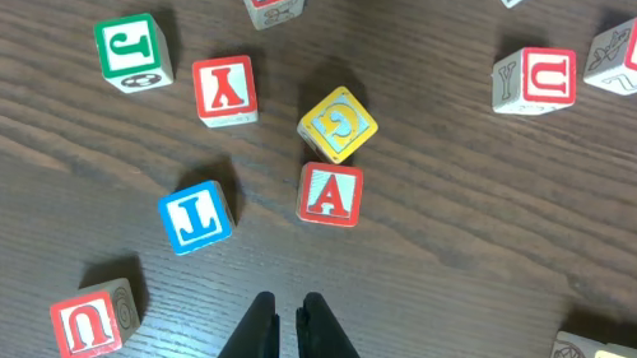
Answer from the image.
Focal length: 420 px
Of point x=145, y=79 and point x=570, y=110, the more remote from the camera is point x=570, y=110.
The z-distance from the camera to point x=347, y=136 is 21.5 cm.
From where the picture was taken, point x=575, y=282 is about 26.1 cm away.
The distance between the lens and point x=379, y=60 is 25.0 cm.
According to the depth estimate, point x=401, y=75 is 25.1 cm from the camera.
